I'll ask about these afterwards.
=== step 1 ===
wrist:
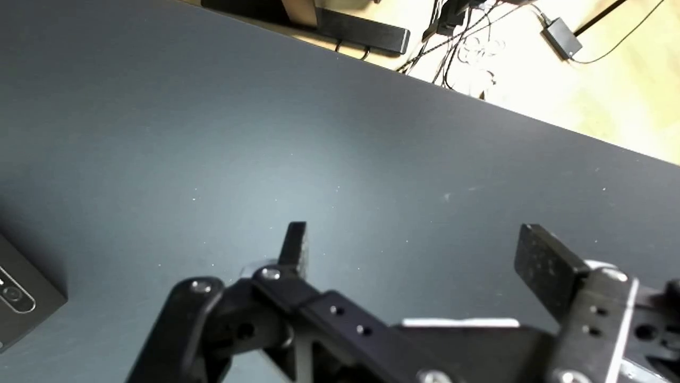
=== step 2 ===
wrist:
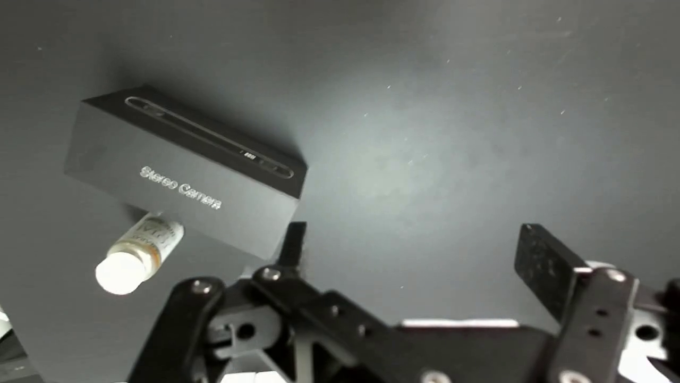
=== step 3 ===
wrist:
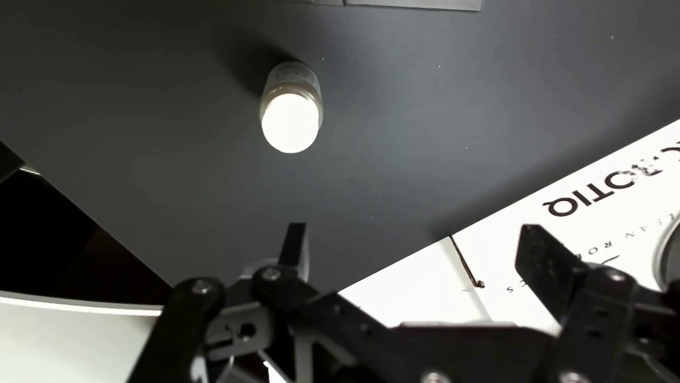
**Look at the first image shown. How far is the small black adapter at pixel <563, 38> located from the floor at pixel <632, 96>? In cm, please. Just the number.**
33.7

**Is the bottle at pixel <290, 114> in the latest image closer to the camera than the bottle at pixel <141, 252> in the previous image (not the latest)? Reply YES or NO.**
YES

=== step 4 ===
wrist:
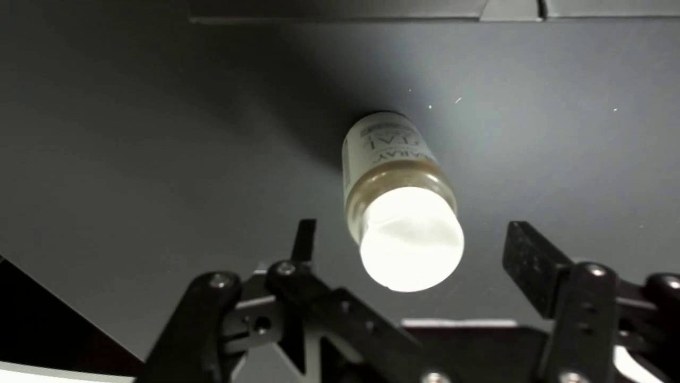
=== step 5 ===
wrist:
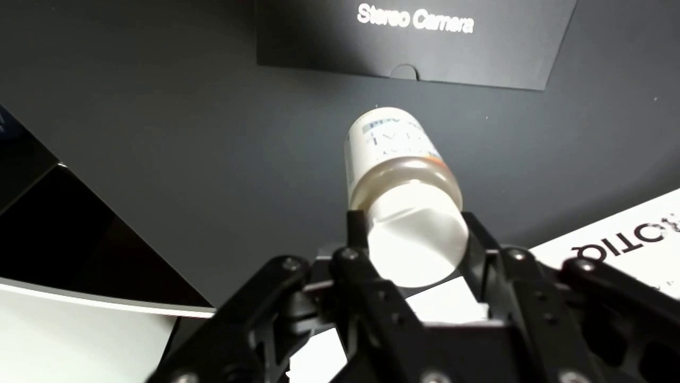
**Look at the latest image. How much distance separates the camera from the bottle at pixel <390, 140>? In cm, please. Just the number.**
18.8

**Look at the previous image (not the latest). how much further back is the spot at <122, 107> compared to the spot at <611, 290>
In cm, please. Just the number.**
12.7

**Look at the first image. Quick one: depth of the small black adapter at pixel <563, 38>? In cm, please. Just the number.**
131.8

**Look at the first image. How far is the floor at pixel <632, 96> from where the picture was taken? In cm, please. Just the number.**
137.9

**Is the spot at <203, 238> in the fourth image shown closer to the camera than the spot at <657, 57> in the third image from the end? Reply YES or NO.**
YES

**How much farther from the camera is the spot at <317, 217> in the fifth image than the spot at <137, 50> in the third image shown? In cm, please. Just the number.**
10.3

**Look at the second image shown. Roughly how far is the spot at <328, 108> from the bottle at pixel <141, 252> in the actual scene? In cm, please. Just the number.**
24.8

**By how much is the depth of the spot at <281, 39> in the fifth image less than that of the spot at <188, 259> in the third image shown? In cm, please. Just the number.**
22.0

